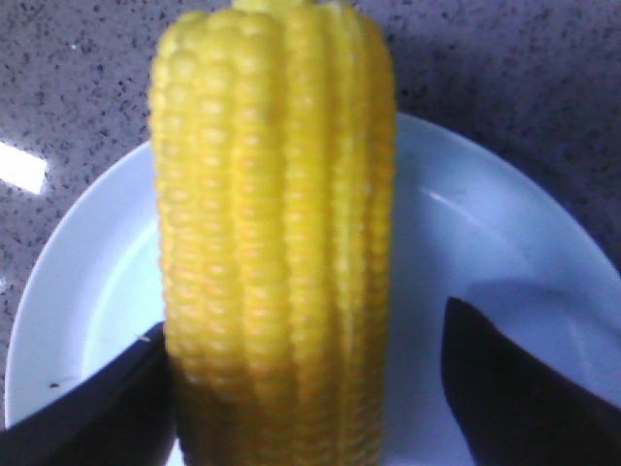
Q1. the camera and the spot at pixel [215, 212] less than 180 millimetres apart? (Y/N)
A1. Y

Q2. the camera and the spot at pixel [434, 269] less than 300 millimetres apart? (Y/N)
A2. Y

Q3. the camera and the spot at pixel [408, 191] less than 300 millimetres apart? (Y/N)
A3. Y

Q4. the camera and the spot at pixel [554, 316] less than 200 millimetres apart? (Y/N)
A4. Y

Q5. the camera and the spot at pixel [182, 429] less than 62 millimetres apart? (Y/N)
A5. N

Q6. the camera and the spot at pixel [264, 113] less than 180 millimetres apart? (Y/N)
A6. Y

